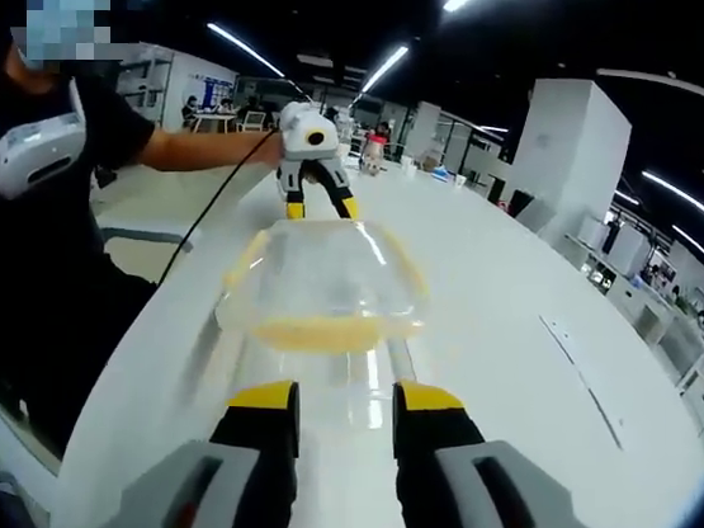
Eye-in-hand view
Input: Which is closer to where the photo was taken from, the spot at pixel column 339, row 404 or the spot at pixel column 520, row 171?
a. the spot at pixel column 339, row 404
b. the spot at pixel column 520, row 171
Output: a. the spot at pixel column 339, row 404
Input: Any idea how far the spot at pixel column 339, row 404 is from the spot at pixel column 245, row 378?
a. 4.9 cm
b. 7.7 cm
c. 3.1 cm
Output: b. 7.7 cm
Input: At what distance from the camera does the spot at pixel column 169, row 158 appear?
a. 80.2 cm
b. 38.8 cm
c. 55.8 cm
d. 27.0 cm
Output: b. 38.8 cm
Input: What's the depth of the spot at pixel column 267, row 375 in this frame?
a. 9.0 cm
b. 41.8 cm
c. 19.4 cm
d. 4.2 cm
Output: c. 19.4 cm
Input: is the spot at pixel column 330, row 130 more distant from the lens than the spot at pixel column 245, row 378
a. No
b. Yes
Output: b. Yes
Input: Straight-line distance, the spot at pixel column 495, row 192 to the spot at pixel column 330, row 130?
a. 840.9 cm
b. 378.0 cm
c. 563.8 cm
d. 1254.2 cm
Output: b. 378.0 cm
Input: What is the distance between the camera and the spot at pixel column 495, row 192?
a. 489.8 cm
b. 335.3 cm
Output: b. 335.3 cm
